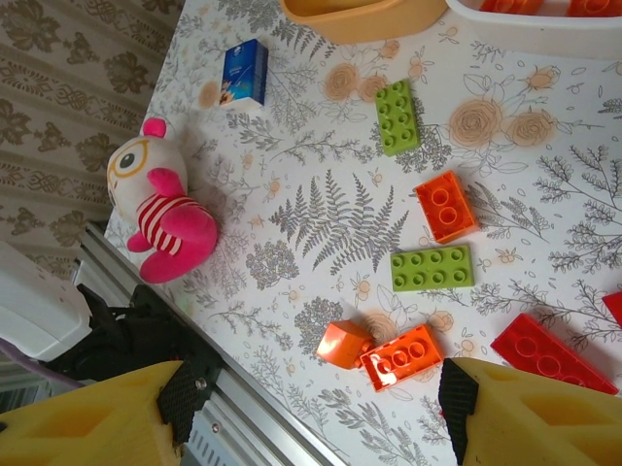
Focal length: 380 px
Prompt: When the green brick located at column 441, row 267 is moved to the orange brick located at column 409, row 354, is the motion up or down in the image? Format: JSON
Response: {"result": "down"}

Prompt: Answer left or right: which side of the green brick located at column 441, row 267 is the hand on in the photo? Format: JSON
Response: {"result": "left"}

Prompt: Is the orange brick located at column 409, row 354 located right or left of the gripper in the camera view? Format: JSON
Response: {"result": "right"}

